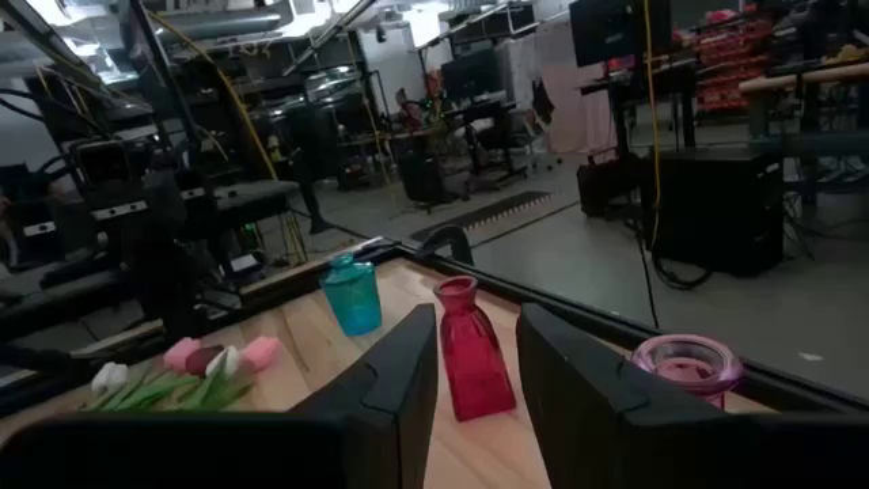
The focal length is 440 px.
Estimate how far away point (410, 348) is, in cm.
7.8
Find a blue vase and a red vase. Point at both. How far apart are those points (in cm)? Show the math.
Blue vase: at (348, 284), depth ≈ 53.8 cm
Red vase: at (481, 389), depth ≈ 35.6 cm
Gap across the image ≈ 16.0 cm
Depth gap = 53.8 − 35.6 = 18.2 cm
Straight-line distance = √(gap across the image² + depth gap²) = √(16.0² + 18.2²) = 24.2 cm
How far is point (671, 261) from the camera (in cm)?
233.6
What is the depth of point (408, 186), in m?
5.16
